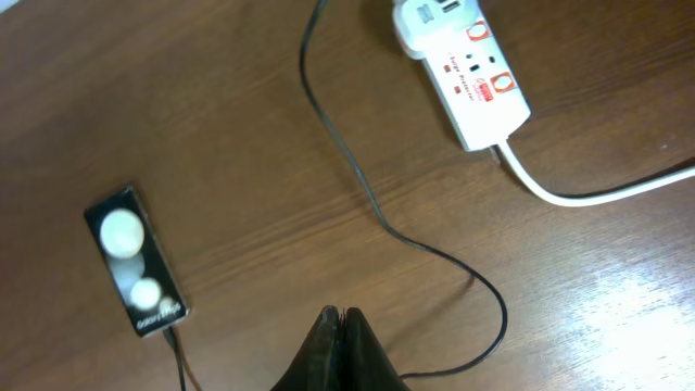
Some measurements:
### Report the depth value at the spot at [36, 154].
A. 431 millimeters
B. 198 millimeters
A

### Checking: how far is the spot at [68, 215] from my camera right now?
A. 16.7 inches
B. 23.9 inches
A

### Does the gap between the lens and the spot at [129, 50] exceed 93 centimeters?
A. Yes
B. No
B

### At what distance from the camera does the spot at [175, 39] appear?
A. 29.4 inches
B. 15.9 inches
B

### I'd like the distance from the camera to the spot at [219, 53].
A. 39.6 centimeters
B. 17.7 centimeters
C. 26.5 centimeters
A

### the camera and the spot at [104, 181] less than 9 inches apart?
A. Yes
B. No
B

